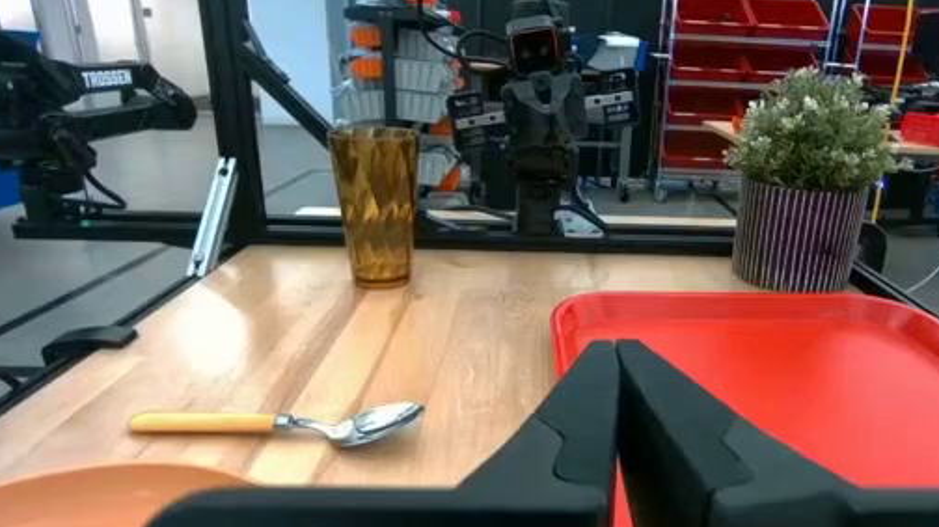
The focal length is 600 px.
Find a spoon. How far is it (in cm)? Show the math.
Position in the image: (386, 418)
Endpoints: (138, 433), (408, 423)
Span in pixels = sqrt((408 - 138)**2 + (433 - 423)**2) = 270 px
True span ~ 17.8 cm
Distance = focal length * true span / span in pixels = 600 * 17.8 / 270 = 39.6 cm
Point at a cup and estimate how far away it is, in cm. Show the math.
Position in the image: (373, 151)
Endpoints: (341, 207), (414, 207)
Span in pixels = 414 - 341 = 73 px
True span ~ 7.1 cm
Distance = focal length * true span / span in pixels = 600 * 7.1 / 73 = 58.4 cm
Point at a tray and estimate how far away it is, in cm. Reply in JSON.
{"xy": [841, 369], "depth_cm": 49.8}
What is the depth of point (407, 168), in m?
0.606
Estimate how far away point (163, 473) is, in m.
0.307
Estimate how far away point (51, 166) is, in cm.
72.7
